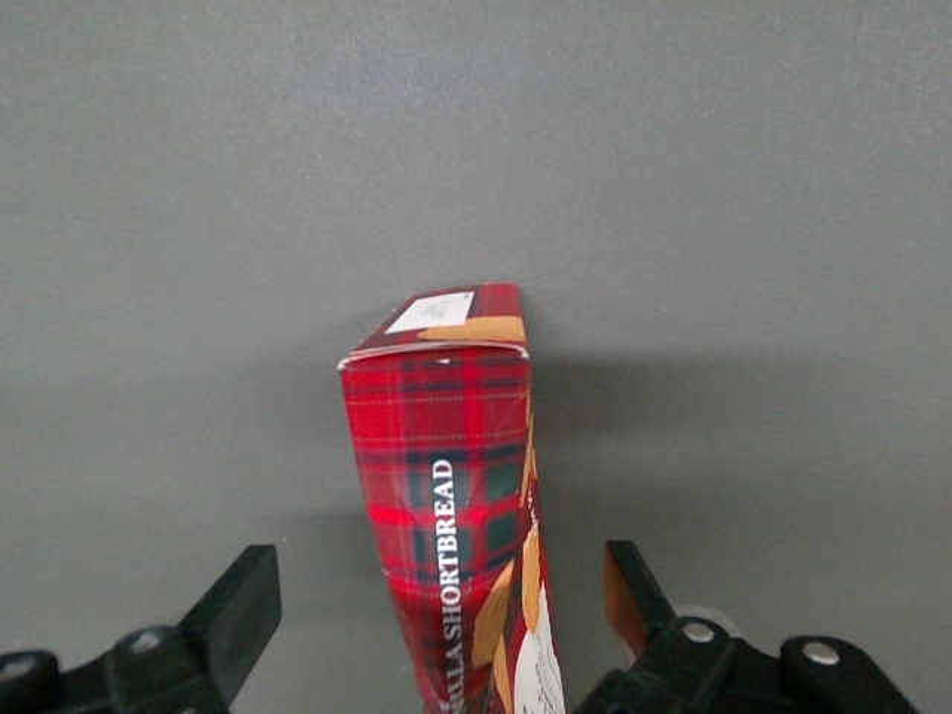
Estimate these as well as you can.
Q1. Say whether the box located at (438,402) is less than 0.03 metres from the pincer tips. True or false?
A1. False.

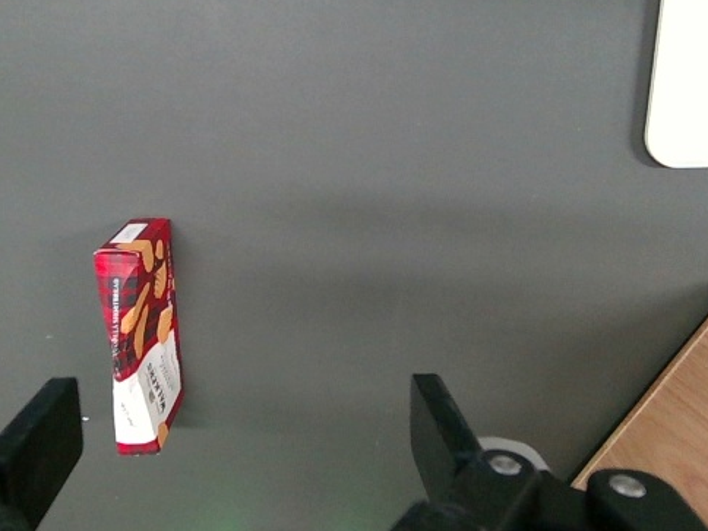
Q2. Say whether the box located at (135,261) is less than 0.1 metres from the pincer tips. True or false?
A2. False.

